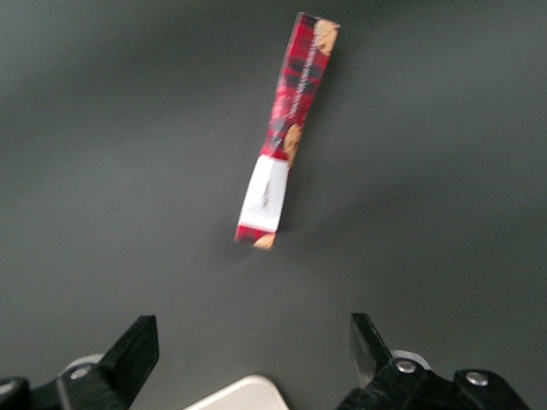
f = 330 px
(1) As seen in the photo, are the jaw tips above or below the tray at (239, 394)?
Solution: Above
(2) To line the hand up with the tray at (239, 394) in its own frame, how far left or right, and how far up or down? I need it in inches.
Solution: Left: 1.5 inches, down: 10.2 inches
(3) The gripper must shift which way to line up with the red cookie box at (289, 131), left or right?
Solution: Right
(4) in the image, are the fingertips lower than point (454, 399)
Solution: No
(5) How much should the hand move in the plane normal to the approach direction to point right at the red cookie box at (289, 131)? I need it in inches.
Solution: Right: 1.1 inches, up: 4.1 inches
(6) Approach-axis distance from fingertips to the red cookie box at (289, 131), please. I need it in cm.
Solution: 24.3 centimetres
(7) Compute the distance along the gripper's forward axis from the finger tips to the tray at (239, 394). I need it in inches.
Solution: 10.6 inches
